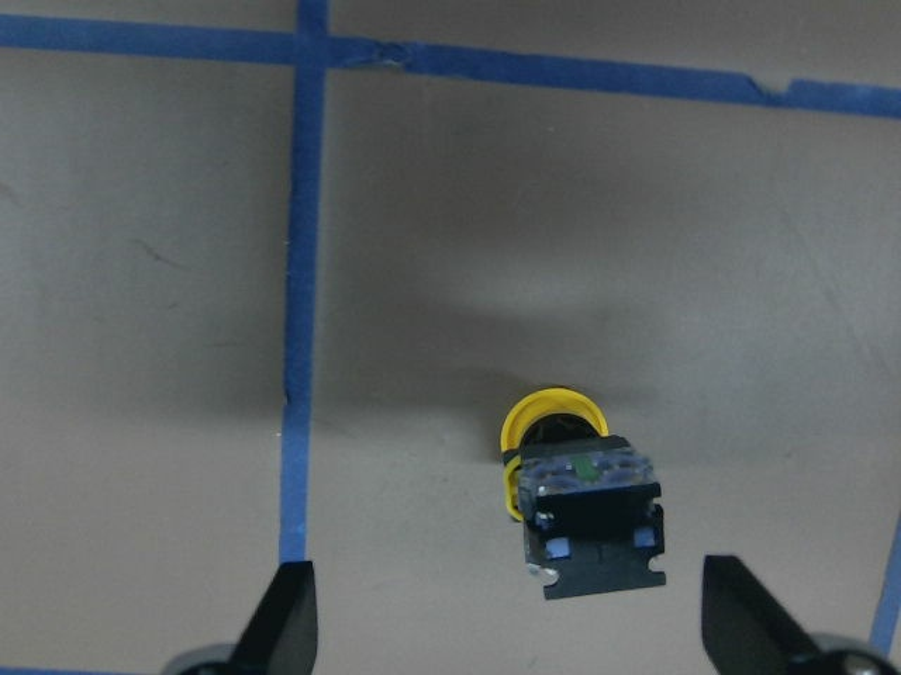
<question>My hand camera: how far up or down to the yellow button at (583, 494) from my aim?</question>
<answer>Moving 1.6 centimetres up aligns it.</answer>
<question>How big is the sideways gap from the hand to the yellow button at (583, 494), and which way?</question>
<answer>That's 2.1 centimetres to the right.</answer>
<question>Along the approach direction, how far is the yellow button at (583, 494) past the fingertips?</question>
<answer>1.1 centimetres from the fingertips.</answer>
